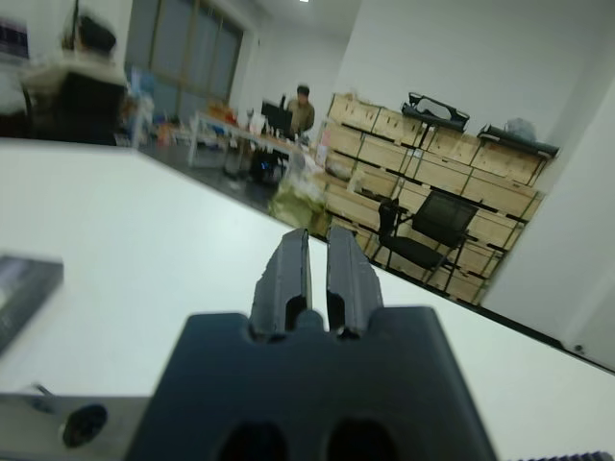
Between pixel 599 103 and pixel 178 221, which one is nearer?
pixel 178 221

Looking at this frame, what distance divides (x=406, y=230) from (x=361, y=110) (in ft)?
4.395

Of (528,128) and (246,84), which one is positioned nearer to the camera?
(528,128)

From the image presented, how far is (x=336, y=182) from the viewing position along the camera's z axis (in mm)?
2827

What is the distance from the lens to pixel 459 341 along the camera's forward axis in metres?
0.451

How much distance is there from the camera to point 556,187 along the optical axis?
2.137 m

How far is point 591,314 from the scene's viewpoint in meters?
2.128

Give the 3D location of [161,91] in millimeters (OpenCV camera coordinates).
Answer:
(-2352, -2337, 4280)

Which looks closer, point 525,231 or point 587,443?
point 587,443

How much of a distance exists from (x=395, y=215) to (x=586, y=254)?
4.779ft

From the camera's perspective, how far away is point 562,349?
7.406ft

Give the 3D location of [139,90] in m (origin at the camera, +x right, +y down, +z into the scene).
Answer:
(-1.945, -1.704, 3.091)

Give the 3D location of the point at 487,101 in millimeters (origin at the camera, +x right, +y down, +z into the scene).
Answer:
(1592, -1361, 2655)

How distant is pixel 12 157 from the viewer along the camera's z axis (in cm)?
51.5

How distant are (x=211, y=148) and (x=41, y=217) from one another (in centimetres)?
459.7

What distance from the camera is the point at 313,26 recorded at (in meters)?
4.448

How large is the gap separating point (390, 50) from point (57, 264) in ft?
11.314

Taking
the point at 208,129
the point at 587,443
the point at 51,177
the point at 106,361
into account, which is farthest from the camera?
the point at 208,129

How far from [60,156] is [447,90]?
3.110m

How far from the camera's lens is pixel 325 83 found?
14.743 ft

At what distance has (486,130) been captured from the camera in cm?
246.3

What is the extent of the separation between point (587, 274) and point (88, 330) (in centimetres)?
294.9

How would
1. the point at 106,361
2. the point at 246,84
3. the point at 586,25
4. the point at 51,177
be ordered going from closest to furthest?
1. the point at 106,361
2. the point at 51,177
3. the point at 586,25
4. the point at 246,84
